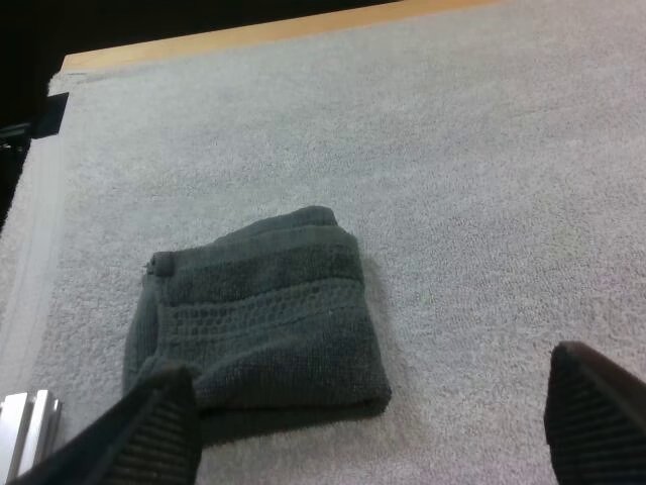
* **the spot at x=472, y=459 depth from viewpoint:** 0.329 m
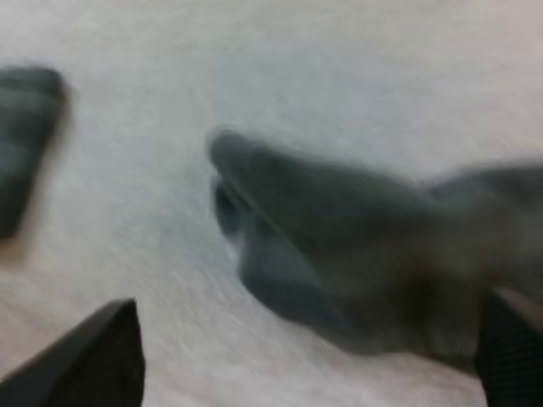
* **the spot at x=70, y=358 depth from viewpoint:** 0.081 m
